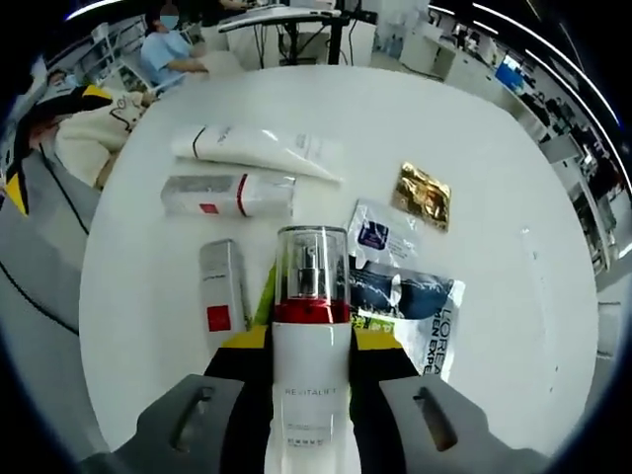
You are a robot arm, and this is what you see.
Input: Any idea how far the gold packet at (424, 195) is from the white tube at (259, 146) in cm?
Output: That's roughly 17.1 cm.
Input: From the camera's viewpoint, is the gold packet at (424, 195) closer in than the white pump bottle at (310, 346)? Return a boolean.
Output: False
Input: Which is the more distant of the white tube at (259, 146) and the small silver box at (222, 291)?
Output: My answer is the white tube.
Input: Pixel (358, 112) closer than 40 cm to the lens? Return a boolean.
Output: True
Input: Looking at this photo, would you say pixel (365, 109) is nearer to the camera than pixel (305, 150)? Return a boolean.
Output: False
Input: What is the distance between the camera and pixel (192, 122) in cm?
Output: Estimated at 24.0 cm.
